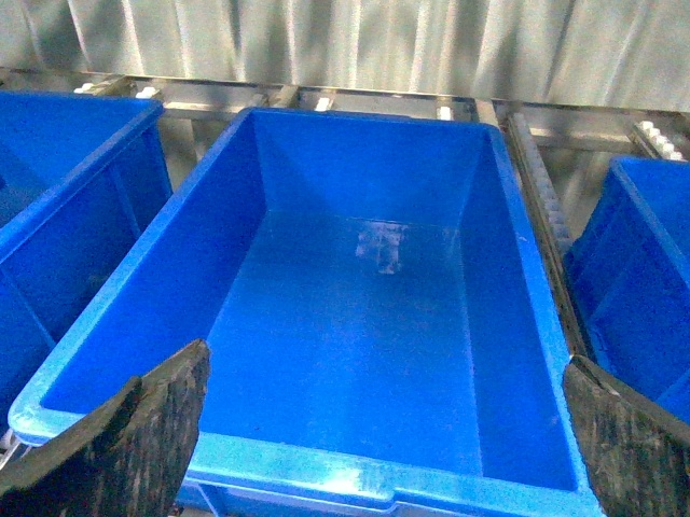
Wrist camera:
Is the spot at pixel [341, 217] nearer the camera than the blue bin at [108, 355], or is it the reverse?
That would be the blue bin at [108, 355].

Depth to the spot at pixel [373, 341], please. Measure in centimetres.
51.0 cm from the camera.

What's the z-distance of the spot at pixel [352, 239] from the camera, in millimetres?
Roughly 662 mm.

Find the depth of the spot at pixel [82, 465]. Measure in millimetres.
65 mm, roughly.

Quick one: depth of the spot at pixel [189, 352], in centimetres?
Looks like 9.5 cm.

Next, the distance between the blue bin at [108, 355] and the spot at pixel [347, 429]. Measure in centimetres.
They're about 22.9 cm apart.

